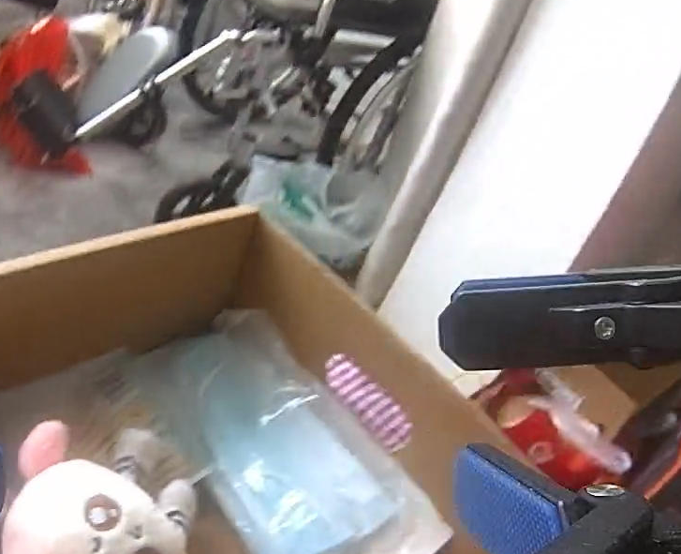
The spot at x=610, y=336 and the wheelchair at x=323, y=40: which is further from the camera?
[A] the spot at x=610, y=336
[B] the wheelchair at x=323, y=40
B
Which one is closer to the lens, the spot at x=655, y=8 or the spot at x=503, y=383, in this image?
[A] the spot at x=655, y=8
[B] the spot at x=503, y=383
A
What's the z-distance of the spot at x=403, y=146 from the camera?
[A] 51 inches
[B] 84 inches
A
